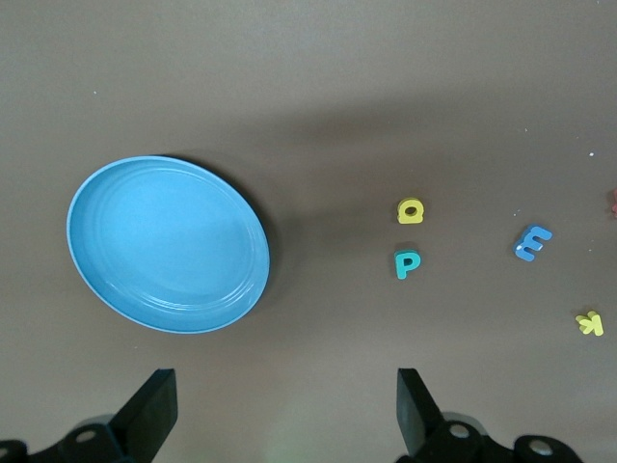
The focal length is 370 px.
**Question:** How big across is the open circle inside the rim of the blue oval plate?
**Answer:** 18.8 cm

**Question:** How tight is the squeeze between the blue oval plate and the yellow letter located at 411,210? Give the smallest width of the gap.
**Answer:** 12.9 cm

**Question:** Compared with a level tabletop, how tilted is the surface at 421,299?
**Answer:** 0 degrees

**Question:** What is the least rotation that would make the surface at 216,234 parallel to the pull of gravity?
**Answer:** 87 degrees

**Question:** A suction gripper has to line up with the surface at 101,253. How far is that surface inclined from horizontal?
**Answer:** 23 degrees

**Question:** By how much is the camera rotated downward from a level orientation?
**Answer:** 65 degrees

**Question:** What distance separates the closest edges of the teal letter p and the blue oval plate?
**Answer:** 12.7 cm

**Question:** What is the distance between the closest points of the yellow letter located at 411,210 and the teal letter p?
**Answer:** 3.1 cm

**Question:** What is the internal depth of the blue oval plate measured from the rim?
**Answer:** 1.9 cm

